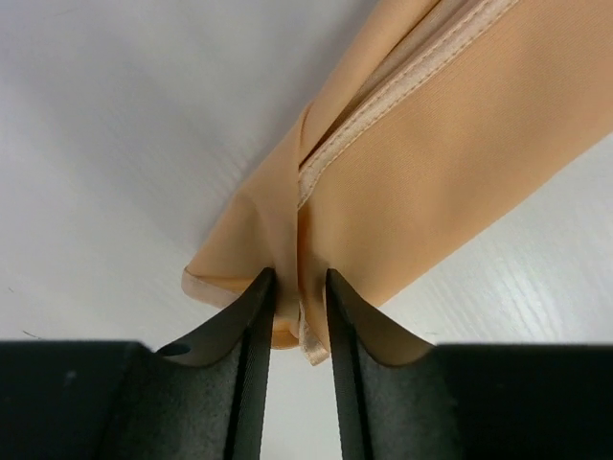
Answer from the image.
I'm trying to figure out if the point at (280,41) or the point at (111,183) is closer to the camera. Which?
The point at (280,41), it seems.
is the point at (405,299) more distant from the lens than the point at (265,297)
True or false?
True.
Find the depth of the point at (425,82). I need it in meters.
The point at (425,82) sits about 0.117 m away.
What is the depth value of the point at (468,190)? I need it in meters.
I'd say 0.133 m.
